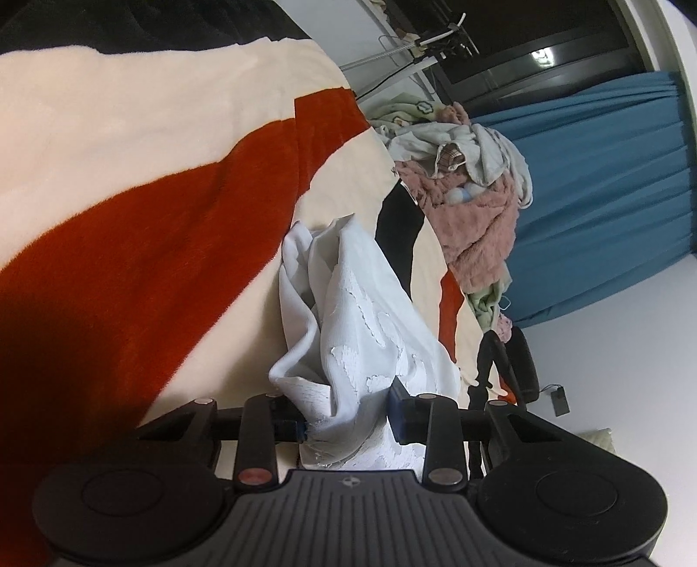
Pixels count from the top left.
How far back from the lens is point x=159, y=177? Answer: approximately 143 mm
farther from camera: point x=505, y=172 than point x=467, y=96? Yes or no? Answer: no
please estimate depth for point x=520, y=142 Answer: approximately 1312 mm
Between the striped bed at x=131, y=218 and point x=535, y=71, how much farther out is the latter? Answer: approximately 1051 mm
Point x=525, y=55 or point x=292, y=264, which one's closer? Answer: point x=292, y=264
